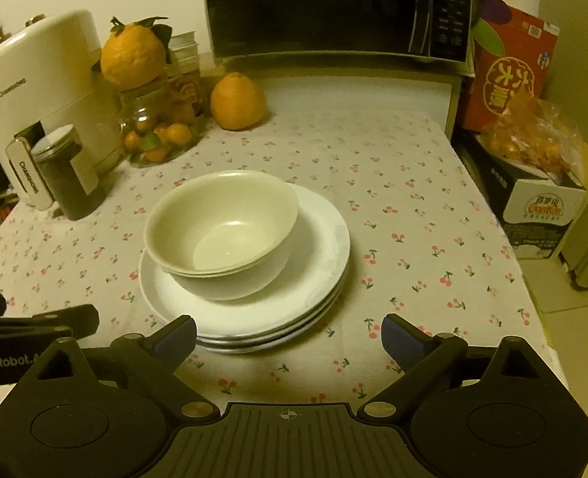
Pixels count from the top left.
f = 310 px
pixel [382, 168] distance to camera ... 38.8 cm
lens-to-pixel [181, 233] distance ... 23.8 cm
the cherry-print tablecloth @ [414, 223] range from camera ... 31.1 cm
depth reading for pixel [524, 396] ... 5.0 cm
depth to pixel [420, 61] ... 48.5 cm
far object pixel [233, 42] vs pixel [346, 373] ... pixel [233, 42]
